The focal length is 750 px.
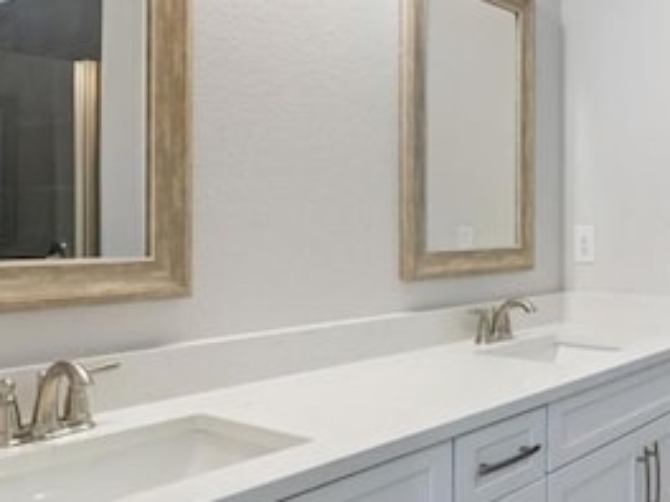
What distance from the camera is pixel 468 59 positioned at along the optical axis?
2097 mm

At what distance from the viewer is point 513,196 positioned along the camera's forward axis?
87.8 inches

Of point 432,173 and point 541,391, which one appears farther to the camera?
point 432,173

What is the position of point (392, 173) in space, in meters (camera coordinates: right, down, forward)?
(0.15, -0.20, 1.91)

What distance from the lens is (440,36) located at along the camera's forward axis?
6.63 ft

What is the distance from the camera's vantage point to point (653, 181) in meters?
2.16

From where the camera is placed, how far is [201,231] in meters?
1.57

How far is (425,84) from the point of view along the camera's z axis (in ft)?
6.45

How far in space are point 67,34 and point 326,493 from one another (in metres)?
0.90

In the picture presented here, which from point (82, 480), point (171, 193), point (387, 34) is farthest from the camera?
point (387, 34)

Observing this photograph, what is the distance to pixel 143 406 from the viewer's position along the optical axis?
1459mm

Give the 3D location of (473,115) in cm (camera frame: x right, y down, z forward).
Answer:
(40, -39, 212)

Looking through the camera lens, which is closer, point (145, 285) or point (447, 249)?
point (145, 285)

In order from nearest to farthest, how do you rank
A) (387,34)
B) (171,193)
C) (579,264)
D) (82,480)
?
1. (82,480)
2. (171,193)
3. (387,34)
4. (579,264)

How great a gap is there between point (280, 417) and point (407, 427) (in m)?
0.25

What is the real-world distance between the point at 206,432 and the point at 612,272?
1434 mm

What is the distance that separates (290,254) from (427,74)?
2.12 feet

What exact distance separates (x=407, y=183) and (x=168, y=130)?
2.12ft

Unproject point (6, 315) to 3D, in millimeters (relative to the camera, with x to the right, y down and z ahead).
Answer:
(-502, 101, 1358)

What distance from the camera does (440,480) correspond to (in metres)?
1.24

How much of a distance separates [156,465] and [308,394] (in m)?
0.30

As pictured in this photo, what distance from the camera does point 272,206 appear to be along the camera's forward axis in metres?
1.67

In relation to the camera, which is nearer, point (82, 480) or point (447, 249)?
point (82, 480)
